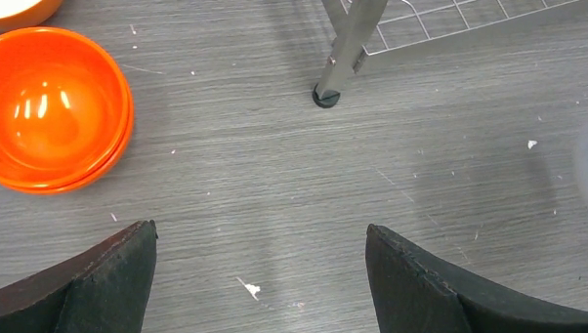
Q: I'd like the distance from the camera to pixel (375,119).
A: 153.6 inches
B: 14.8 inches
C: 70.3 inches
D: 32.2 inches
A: B
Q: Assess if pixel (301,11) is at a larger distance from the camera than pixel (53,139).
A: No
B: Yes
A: B
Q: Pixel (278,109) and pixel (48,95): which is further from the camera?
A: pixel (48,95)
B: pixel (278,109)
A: B
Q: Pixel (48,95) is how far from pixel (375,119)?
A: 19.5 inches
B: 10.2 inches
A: B
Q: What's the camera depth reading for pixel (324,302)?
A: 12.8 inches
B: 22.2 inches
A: A
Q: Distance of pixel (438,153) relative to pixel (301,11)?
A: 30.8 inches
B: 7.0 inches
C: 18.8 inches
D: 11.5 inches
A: B
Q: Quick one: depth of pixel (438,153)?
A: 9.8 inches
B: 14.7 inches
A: B
